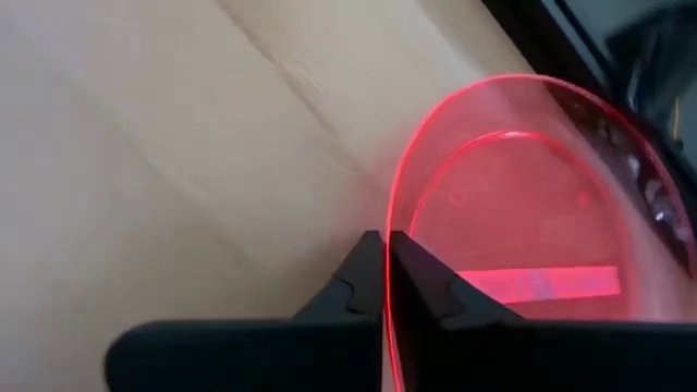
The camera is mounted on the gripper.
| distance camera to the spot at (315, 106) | 4.7 in |
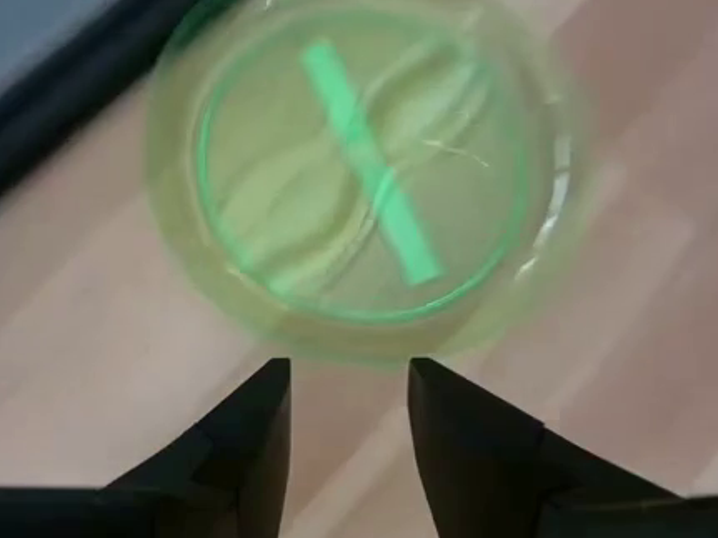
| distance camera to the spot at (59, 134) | 7.1 in |
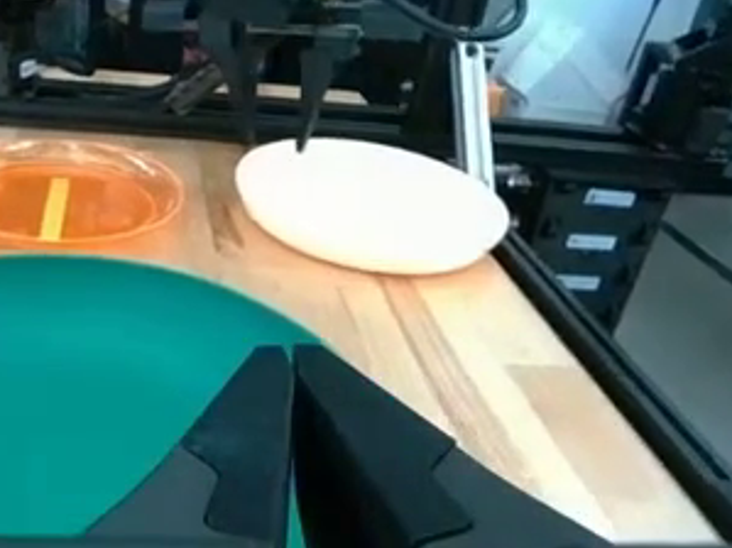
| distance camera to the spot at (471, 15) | 24.8 in |
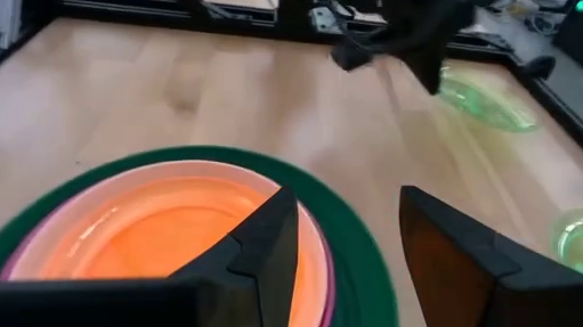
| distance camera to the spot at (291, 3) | 21.3 in |
